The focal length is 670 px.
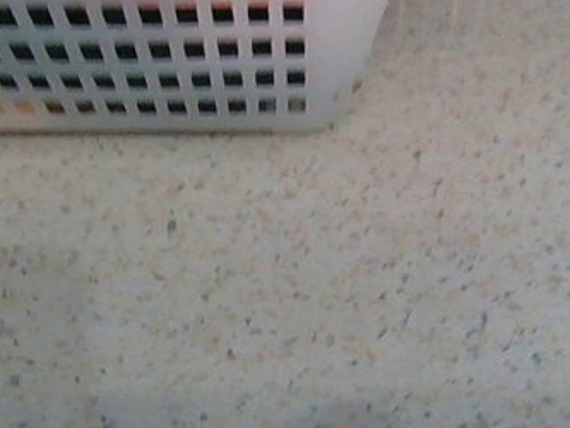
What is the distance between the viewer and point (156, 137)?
0.873 ft

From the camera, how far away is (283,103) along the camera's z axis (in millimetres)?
238

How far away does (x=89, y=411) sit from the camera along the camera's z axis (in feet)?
0.601

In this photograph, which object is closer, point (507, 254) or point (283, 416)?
point (283, 416)

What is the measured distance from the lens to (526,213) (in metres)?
0.230

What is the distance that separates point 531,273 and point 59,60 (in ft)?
0.549

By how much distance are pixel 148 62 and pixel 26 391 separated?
107 mm

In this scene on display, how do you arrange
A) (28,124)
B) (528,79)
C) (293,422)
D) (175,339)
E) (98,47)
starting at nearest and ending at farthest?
(293,422), (175,339), (98,47), (28,124), (528,79)

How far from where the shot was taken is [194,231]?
0.230 metres

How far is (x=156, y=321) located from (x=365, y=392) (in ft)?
0.219

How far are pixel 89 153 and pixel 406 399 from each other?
0.152 metres

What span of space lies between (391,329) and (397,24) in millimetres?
179

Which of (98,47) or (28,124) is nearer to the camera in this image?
(98,47)

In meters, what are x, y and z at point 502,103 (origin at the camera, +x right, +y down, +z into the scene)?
(0.091, -0.046, 0.276)

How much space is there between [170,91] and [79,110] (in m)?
0.037

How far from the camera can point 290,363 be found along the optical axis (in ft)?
0.624

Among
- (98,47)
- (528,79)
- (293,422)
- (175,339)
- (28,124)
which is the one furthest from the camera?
(528,79)

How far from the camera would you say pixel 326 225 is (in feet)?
0.752

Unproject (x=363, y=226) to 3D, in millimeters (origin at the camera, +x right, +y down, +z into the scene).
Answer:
(27, 5, 228)

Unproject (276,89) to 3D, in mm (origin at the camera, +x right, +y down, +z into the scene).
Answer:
(-2, -41, 232)

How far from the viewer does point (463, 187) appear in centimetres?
24.0

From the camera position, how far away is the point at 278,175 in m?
0.248

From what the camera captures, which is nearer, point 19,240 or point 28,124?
point 19,240
